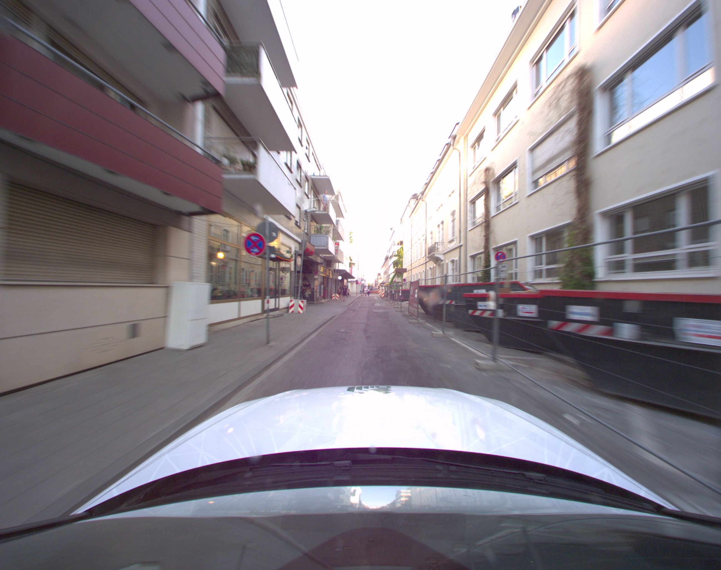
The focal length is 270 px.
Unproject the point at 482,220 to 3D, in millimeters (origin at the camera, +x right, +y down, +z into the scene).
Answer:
(7108, -3759, 16396)

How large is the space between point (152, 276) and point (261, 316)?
592 centimetres

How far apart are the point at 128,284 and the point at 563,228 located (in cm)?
1336

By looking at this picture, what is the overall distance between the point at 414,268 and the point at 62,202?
40260 millimetres

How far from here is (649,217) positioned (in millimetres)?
9062

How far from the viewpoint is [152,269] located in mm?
5972

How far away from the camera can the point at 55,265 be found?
4.13 metres

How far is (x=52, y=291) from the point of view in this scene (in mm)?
3831

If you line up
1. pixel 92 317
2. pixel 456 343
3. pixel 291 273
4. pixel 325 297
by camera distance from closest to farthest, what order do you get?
pixel 92 317
pixel 456 343
pixel 291 273
pixel 325 297

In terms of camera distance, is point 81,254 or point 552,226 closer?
point 81,254

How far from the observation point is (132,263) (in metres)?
5.47

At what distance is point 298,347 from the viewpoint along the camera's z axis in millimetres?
7394

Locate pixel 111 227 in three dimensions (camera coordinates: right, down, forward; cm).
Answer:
(-473, -102, 502)

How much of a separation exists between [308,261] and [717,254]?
77.0 ft

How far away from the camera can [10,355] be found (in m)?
3.41

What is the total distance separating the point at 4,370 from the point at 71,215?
2.37m

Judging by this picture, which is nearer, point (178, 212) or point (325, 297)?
point (178, 212)

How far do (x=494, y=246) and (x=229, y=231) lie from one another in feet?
44.6

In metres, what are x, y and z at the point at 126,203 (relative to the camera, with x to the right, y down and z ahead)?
(-4.42, -1.45, 4.98)

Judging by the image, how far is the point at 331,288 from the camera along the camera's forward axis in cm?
3399

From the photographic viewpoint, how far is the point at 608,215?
8411 millimetres

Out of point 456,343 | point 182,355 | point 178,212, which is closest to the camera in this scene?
point 182,355

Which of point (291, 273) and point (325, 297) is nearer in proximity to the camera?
point (291, 273)
